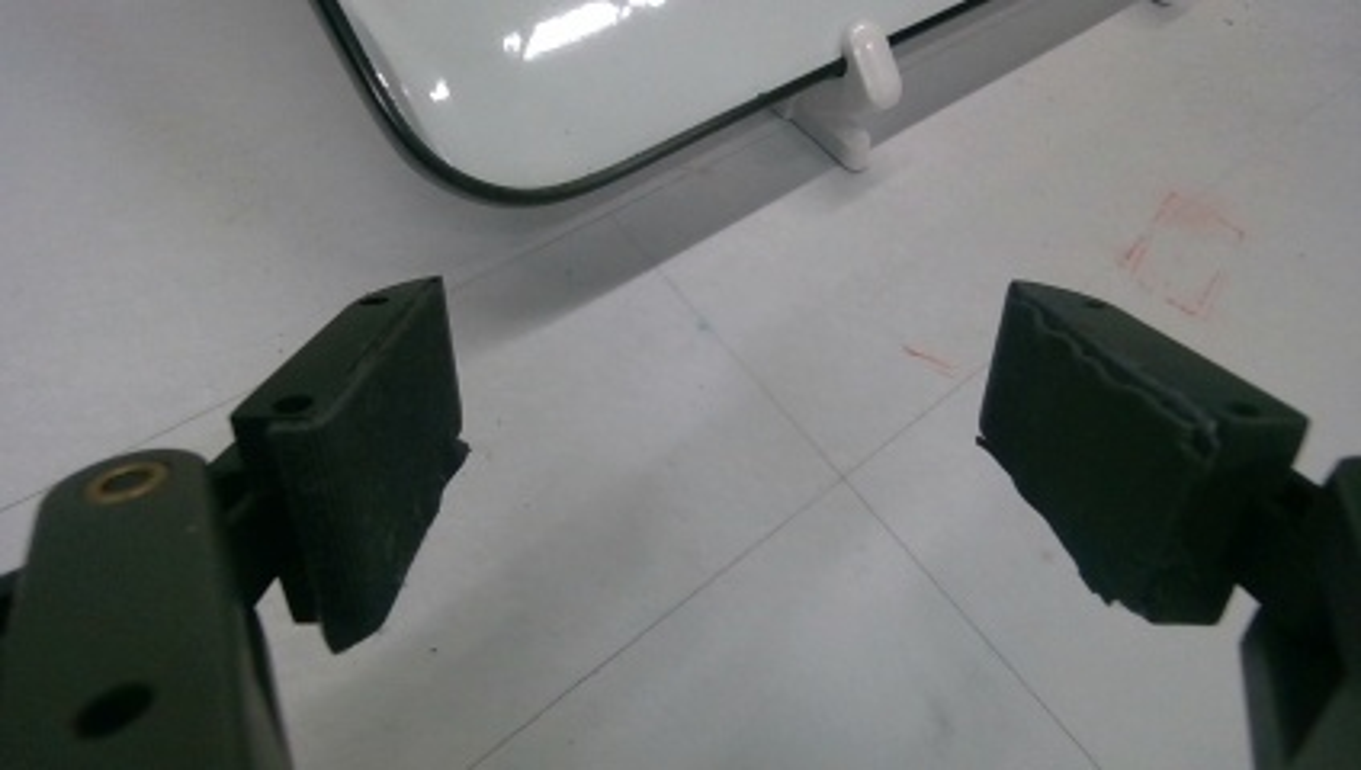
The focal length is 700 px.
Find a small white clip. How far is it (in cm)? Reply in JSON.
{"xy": [829, 107], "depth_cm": 19.7}
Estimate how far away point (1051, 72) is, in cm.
24.1
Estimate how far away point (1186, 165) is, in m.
0.226
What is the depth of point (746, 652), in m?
0.138
